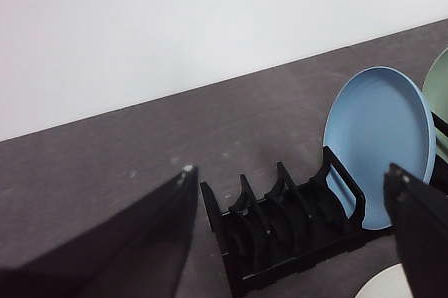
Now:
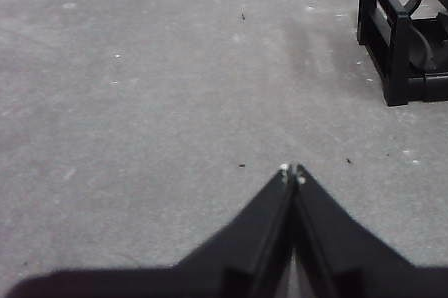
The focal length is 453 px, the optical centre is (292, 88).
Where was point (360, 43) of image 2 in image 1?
[212, 231]
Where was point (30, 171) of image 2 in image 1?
out of view
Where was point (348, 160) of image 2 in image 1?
out of view
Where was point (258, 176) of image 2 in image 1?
out of view
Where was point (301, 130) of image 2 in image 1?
out of view
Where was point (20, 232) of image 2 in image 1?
out of view
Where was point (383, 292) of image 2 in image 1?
on the gripper
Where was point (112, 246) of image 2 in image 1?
out of view
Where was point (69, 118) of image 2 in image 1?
out of view
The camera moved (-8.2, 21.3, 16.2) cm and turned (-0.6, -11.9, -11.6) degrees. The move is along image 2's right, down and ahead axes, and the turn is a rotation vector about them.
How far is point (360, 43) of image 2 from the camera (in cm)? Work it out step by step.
In image 1: (212, 231)
Lens distortion: small
Corrected for the turn = (212, 231) rotated by (0.6, 11.9, 11.6) degrees = (280, 214)
Disparity in y = 214 - 43 = 171 px
Pixels from centre = 214 - 88 = 126 px
Depth = (focal length * move down - pixels from centre * move ahead) / disparity = (453 * 21.3 - 126 * 16.2) / 171 = (9648.9 - 2041.2) / 171 = 7607.7 / 171 = 44.5 cm
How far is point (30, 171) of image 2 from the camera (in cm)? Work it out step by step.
In image 1: out of view, so can't triangulate
Depth ~ 30.9 cm
